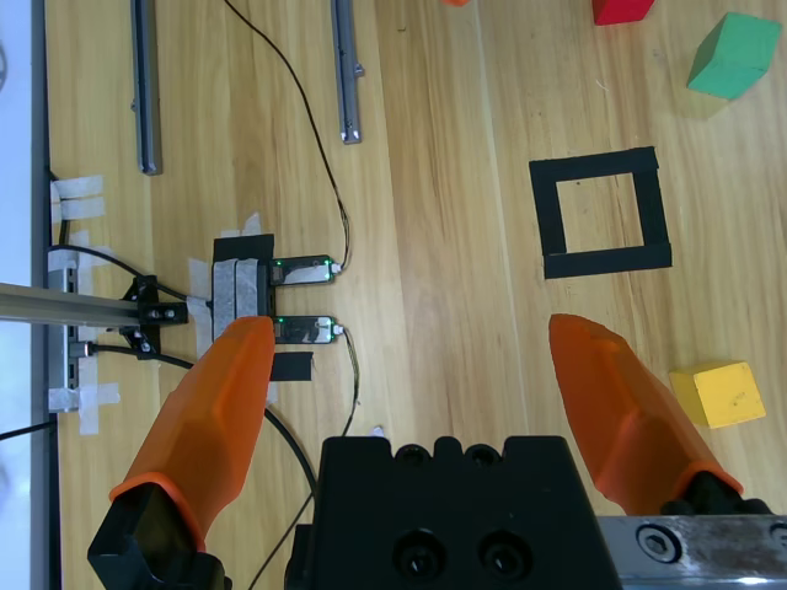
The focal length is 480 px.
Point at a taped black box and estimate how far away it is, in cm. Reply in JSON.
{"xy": [264, 301], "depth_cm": 40.2}
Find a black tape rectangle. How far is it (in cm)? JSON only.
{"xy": [601, 213], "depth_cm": 39.9}
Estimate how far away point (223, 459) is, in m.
0.105
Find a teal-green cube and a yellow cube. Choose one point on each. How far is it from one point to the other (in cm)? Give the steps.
Teal-green cube: at (734, 55), depth ≈ 35.8 cm
Yellow cube: at (719, 393), depth ≈ 34.0 cm
Offset in the image plane ≈ 25.2 cm
Depth offset = 35.8 - 34.0 = 1.8 cm
Straight-line distance = √(offset in the image plane² + depth offset²) = √(25.2² + 1.8²) = 25.3 cm
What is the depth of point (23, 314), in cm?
28.8
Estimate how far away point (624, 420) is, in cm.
10.3
